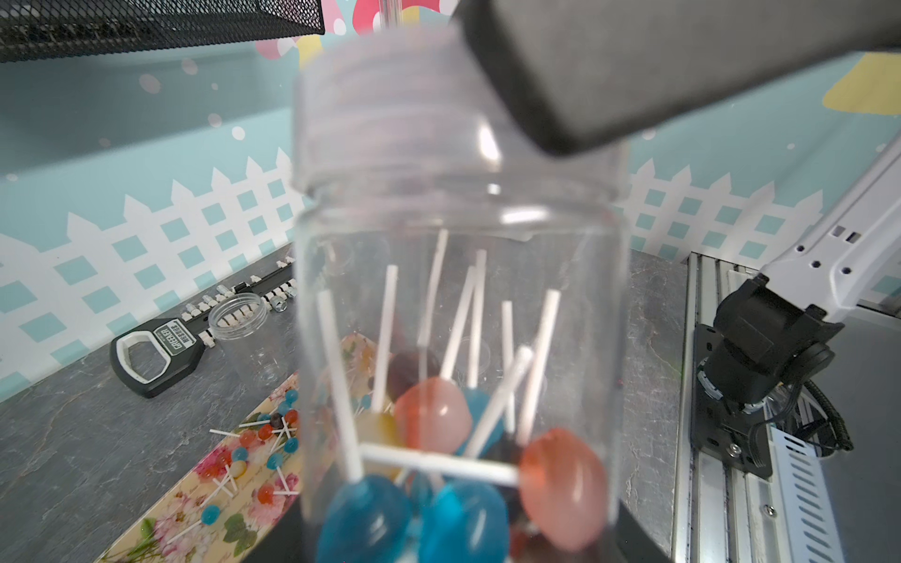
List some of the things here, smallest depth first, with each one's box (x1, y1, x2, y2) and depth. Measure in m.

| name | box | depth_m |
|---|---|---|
| floral tray | [97, 334, 376, 563] | 0.305 |
| lollipop | [167, 505, 221, 545] | 0.305 |
| lollipop | [257, 483, 275, 504] | 0.325 |

